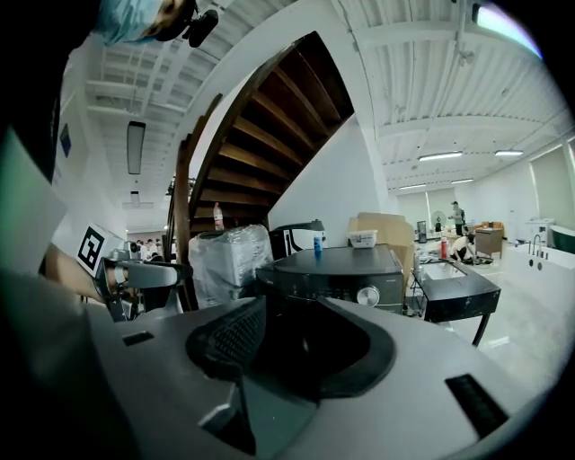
[request] Point to any machine.
[reply] (333, 268)
[request] Any idea how far point (354, 238) is from point (390, 137)? Round it. Tell me briefly.
[reply] About 244 cm.
